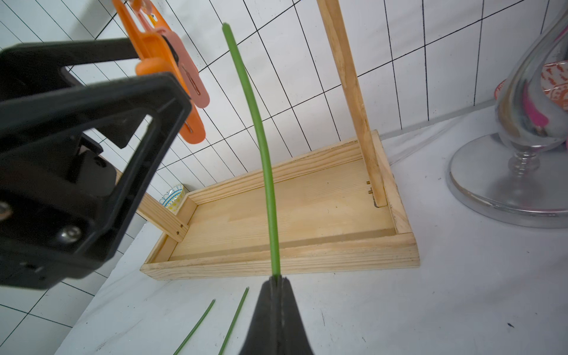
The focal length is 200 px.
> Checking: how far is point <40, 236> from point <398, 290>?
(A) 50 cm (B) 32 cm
B
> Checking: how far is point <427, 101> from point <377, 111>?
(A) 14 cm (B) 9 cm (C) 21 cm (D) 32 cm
B
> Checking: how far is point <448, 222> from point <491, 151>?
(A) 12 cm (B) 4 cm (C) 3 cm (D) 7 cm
A
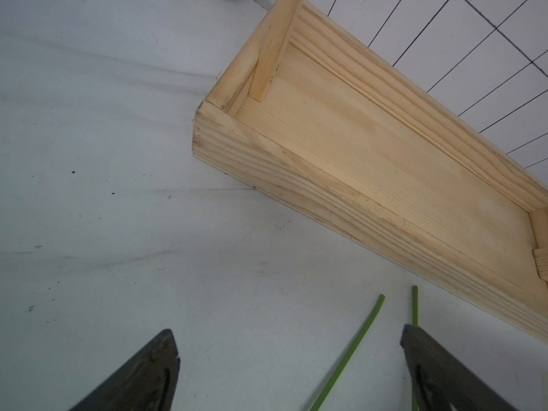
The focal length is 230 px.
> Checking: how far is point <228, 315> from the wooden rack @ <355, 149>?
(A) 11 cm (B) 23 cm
B
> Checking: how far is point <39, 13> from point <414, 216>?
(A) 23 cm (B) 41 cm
B
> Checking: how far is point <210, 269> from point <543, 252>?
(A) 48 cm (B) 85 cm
A
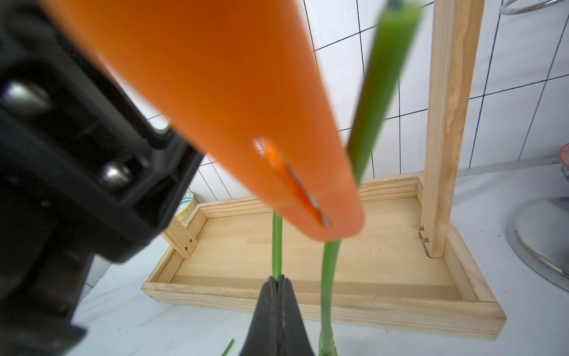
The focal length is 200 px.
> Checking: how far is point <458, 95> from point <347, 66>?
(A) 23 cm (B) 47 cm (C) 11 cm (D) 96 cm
A
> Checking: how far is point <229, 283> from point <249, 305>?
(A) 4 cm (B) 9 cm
B
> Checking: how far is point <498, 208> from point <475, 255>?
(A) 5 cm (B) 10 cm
B
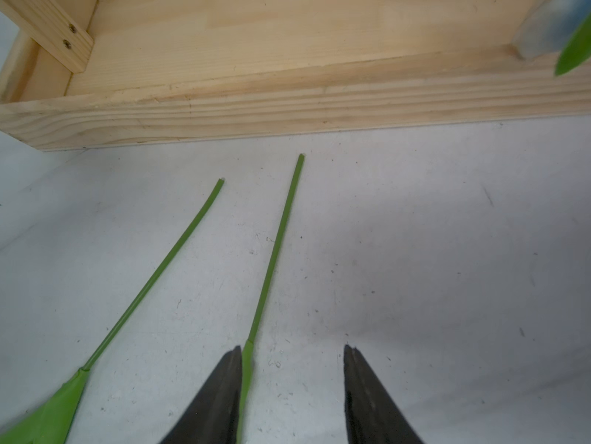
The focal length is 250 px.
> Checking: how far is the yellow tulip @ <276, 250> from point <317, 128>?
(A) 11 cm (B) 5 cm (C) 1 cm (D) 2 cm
A
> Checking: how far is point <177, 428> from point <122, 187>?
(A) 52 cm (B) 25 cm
B
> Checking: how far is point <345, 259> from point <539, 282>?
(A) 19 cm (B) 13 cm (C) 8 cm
B
